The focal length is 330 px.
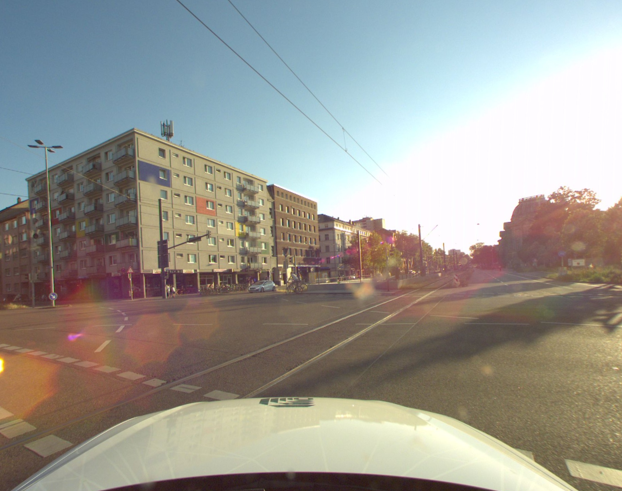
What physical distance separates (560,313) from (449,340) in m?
5.89

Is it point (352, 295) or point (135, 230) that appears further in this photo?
point (135, 230)

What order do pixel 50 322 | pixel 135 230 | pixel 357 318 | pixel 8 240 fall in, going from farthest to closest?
pixel 8 240 > pixel 135 230 > pixel 50 322 > pixel 357 318

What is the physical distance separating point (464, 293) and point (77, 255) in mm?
50289

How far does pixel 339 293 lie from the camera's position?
2406 cm

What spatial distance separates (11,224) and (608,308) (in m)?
79.6

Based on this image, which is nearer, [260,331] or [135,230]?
[260,331]

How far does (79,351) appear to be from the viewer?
6.83 m

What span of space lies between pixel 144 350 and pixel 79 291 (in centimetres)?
4943

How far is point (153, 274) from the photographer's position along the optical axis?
144 feet

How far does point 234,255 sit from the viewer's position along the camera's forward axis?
2169 inches

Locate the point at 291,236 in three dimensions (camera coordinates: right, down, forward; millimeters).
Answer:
(-4576, -1811, 73312)

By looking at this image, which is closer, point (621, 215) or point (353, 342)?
point (353, 342)

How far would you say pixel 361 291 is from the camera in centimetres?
2438

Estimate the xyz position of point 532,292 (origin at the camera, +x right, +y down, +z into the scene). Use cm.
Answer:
(1189, 260, 1888)

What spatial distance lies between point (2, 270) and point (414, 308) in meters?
77.7

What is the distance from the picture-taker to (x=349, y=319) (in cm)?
1078

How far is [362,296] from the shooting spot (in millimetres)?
20565

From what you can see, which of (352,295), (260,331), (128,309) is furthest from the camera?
(352,295)

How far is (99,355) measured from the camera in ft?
20.8

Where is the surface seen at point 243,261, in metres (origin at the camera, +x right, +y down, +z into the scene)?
(-12.25, 2.85, 58.08)

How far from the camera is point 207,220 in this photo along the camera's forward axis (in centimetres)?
4998

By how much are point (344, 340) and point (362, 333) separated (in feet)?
2.66
